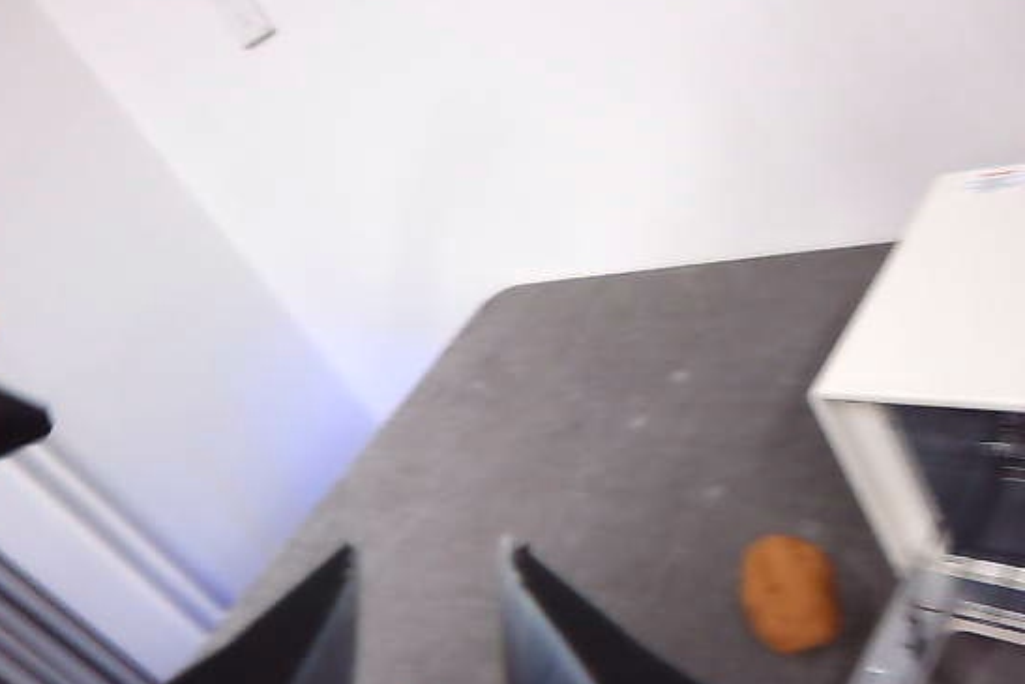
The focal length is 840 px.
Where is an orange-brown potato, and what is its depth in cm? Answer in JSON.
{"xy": [789, 593], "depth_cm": 56.0}
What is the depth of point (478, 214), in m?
1.154
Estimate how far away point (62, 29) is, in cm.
141.6
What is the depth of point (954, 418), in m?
0.503
